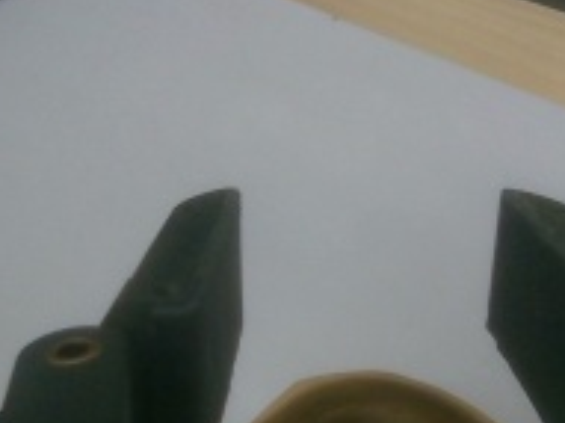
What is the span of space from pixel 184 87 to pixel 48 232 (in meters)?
0.10

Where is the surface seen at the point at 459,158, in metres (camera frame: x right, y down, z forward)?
(0.078, -0.024, 0.280)

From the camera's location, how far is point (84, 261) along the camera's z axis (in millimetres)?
270

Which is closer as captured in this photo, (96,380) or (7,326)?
(96,380)

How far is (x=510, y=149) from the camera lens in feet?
0.92

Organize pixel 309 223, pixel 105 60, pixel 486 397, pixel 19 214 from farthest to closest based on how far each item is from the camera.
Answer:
1. pixel 105 60
2. pixel 19 214
3. pixel 309 223
4. pixel 486 397

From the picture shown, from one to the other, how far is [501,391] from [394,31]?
236 mm

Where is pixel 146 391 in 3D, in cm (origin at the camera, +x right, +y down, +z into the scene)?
(-1.5, 2.0, 7.2)

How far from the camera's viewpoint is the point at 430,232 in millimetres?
257

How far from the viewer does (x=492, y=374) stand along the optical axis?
0.22m

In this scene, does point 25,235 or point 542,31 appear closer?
point 25,235

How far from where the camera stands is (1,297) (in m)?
0.26

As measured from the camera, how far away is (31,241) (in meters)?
0.28

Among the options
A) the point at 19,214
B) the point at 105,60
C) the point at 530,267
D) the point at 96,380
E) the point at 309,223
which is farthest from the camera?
the point at 105,60

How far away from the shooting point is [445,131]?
11.48 inches

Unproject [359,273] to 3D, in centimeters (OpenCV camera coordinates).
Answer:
(3.0, 2.4, 24.9)

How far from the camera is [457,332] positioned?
0.23 meters

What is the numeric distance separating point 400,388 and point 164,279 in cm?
7.8

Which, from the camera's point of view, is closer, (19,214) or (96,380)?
(96,380)

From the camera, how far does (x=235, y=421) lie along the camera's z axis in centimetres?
21.8

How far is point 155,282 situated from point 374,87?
0.847ft

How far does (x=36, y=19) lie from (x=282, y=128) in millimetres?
190
